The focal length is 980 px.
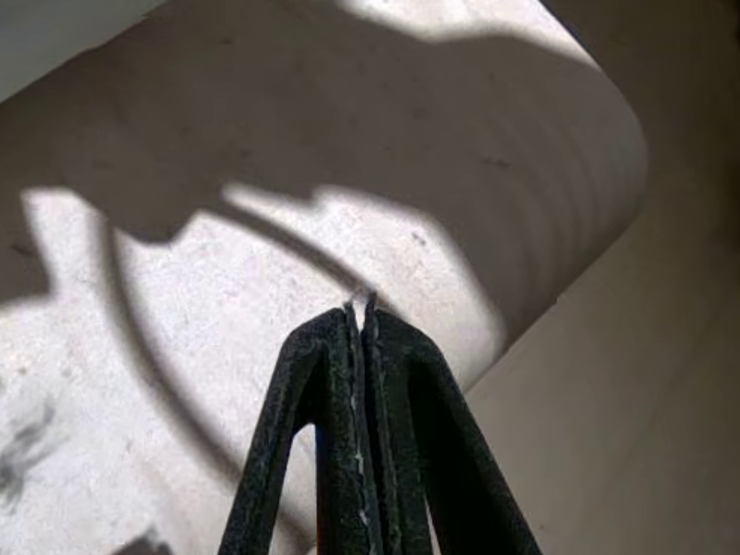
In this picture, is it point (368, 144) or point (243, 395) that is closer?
point (243, 395)

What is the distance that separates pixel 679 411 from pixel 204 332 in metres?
1.082

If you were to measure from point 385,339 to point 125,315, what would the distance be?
0.419ft

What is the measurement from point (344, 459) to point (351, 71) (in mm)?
220

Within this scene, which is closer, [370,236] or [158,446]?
[158,446]

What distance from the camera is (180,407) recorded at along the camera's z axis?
8.89 inches

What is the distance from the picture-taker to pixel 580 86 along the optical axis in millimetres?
348

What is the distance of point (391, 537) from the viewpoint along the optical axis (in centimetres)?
9.0

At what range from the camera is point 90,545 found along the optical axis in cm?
20.2

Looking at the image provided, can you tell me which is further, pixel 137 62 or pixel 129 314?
pixel 137 62

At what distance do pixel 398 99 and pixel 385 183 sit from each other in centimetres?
3.4

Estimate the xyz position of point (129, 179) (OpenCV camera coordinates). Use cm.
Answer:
(-6.2, -2.5, 24.9)

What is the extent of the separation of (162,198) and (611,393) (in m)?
1.011

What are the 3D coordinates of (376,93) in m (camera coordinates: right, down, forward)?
(0.001, -0.055, 0.305)

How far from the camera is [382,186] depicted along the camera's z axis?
288 millimetres

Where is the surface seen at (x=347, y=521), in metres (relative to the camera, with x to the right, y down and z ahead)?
(-0.002, 0.024, 0.092)

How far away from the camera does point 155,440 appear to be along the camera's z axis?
0.719 ft

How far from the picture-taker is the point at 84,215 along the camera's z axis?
0.238m

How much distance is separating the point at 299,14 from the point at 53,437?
6.23 inches

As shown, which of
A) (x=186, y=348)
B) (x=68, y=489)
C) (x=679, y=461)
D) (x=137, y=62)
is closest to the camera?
(x=68, y=489)

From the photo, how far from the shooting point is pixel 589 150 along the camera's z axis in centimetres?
33.7

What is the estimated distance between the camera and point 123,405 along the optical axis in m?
0.220

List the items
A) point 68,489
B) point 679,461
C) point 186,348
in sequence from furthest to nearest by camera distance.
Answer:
1. point 679,461
2. point 186,348
3. point 68,489
